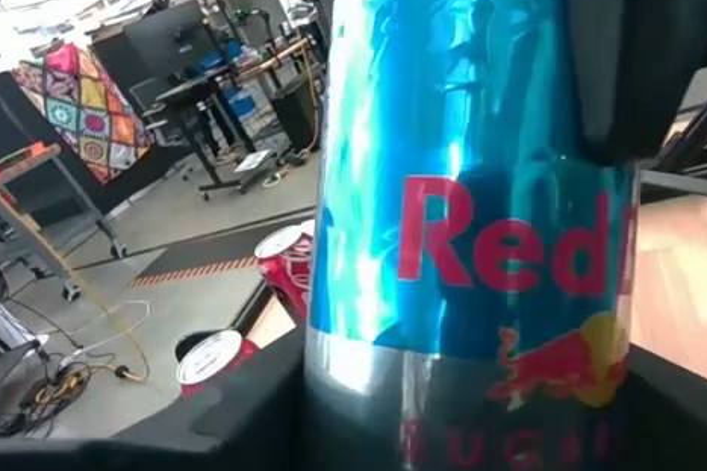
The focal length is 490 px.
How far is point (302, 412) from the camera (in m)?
0.082
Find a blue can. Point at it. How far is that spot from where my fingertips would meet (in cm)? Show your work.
Where the fingertips would meet: pixel (448, 340), depth ≈ 11.0 cm
Blue can: pixel (474, 262), depth ≈ 6.6 cm
Forward = object depth - fingertip depth = 6.6 - 11.0 = -4.4 cm
Right of the fingertips ≈ 0.0 cm
Down from the fingertips ≈ -1.8 cm
Total distance = sqrt(forward^2 + right^2 + down^2) = sqrt((-4.4)^2 + 0.0^2 + (-1.8)^2) = 4.8 cm
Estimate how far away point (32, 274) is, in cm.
408.4
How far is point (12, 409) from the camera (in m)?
2.494
